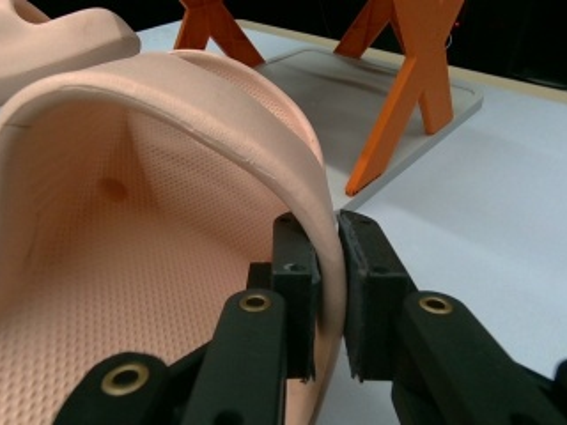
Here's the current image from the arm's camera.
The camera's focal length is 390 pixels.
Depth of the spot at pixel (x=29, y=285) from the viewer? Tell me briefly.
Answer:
112 mm or so.
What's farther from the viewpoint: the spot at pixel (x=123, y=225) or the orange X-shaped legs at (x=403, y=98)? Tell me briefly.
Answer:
The orange X-shaped legs at (x=403, y=98), by depth.
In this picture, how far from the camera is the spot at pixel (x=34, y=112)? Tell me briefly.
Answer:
Maybe 81 mm.
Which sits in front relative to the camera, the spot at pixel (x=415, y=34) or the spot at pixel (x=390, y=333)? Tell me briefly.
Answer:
The spot at pixel (x=390, y=333), by the look of it.
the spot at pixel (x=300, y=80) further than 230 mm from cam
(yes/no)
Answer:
Yes.
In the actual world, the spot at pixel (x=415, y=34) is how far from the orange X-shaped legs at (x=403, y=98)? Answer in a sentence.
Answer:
The distance is about 38 mm.
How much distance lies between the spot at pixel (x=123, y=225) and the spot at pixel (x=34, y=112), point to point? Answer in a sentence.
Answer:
I get 71 mm.
